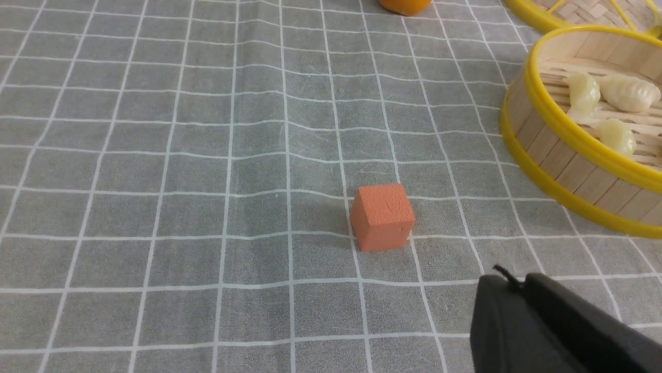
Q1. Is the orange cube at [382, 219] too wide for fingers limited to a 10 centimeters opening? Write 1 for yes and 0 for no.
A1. 0

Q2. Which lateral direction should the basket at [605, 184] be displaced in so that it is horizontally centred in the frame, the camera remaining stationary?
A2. left

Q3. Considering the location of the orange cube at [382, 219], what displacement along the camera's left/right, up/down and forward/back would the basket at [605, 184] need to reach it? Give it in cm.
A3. left by 18.2 centimeters, down by 2.5 centimeters, back by 4.7 centimeters

